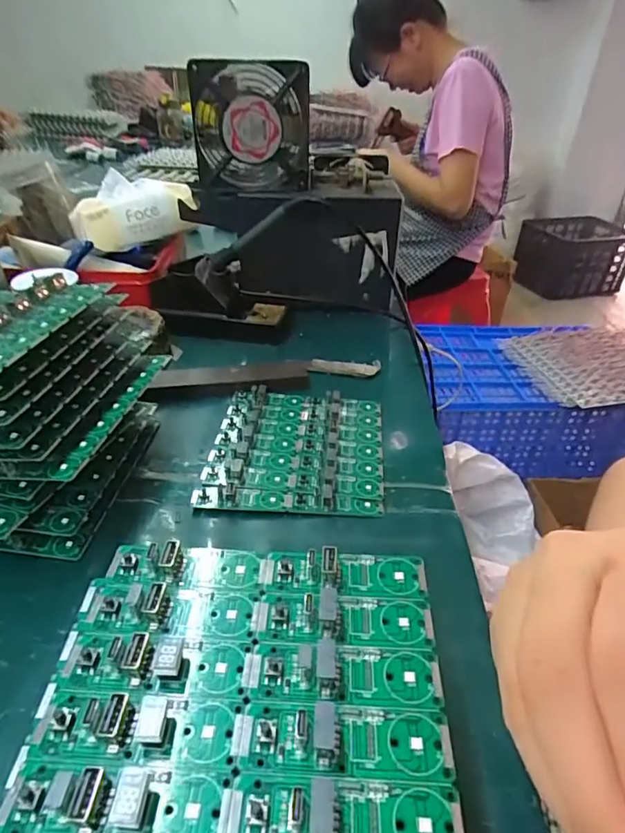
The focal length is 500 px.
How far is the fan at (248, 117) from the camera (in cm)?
51.3
